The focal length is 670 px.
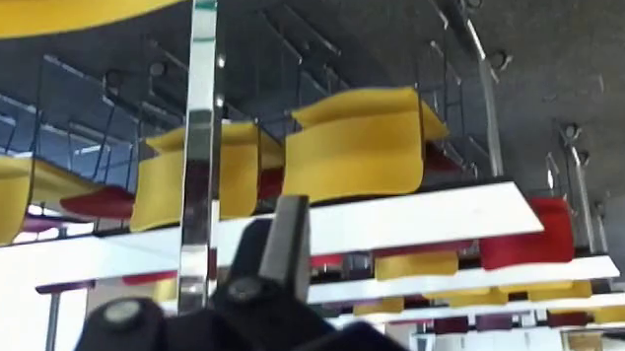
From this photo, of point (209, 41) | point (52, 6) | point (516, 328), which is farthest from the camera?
point (516, 328)

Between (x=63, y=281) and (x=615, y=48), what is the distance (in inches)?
110.93

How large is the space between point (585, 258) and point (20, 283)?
281.7 centimetres

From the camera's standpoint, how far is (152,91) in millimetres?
2968

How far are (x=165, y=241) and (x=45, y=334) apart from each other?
8.406 feet

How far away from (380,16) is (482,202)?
797 mm

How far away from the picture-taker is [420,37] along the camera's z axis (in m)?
2.61

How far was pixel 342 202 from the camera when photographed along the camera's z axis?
2.12 m

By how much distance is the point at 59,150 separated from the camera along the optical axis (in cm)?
368.8

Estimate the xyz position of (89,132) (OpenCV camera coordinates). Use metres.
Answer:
(-1.097, -0.217, 3.408)

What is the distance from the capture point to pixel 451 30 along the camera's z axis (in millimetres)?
2548

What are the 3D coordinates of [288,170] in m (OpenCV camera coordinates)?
(-0.073, -0.019, 2.136)

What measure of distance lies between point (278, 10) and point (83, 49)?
2.652ft

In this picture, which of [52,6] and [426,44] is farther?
[426,44]

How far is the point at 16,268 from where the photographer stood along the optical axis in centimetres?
310.4

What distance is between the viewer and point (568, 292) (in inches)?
187.37

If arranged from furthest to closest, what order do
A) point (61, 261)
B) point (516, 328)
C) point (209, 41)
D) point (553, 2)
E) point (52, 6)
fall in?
1. point (516, 328)
2. point (61, 261)
3. point (553, 2)
4. point (52, 6)
5. point (209, 41)

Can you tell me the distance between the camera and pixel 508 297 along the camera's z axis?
4.91 meters

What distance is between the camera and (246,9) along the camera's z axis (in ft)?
7.91

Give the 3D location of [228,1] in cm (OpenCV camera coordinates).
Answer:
(-29.4, -61.5, 236.9)

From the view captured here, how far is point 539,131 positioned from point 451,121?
53.6cm

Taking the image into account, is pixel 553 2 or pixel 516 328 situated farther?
pixel 516 328
